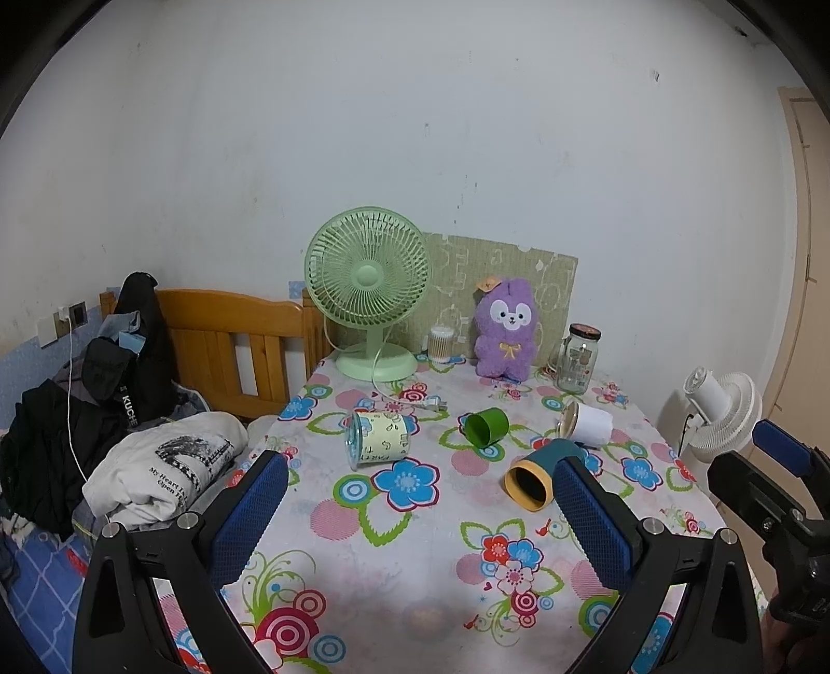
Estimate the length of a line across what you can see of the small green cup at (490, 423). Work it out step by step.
Actual size ≈ 7.2 cm
Edges: (465, 437), (507, 415)
Apparent size = √((507 − 465)² + (437 − 415)²) = 47 px
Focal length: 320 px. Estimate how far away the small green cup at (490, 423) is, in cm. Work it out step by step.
Distance = focal length × actual size ÷ apparent size = 320 × 7.2 ÷ 47 = 49.0 cm
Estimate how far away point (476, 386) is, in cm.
63.7
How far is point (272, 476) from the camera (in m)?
0.095
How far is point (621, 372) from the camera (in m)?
0.761
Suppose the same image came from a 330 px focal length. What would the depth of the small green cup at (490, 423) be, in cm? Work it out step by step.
Distance = focal length × actual size ÷ apparent size = 330 × 7.2 ÷ 47 = 50.6 cm
